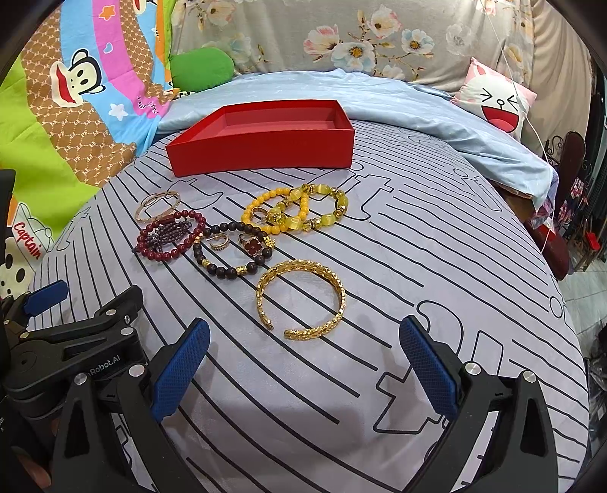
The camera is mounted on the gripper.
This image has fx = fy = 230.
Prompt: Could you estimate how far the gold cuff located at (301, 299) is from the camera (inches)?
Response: Maybe 6.1 in.

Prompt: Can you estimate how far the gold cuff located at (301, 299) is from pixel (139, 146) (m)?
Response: Estimated: 0.537 m.

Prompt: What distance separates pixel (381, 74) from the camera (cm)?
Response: About 91.0 cm from the camera.

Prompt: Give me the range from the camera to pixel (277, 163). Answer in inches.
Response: I'd estimate 10.6 in.

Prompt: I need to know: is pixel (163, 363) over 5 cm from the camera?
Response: Yep

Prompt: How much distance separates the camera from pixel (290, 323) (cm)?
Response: Pixel (290, 323) sits about 14.3 cm away.

